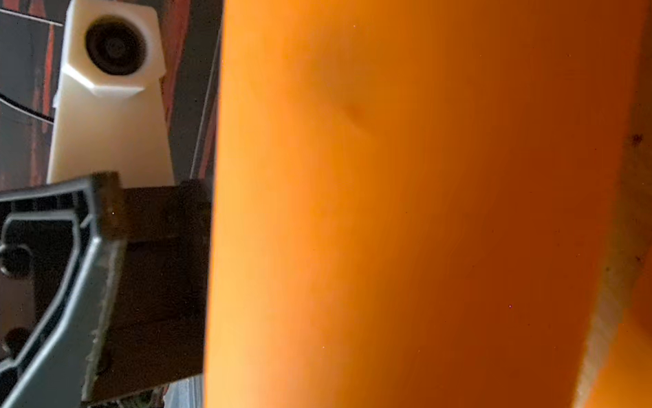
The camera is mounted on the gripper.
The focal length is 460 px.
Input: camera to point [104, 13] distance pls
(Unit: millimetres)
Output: 167 mm.
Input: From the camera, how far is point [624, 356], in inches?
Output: 4.3 in.
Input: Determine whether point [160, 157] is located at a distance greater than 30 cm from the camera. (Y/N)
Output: N.
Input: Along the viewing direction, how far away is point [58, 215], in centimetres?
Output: 12.0 cm.
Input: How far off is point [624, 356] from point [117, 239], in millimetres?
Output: 120 mm.
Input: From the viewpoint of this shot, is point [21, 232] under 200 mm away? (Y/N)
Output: Y.
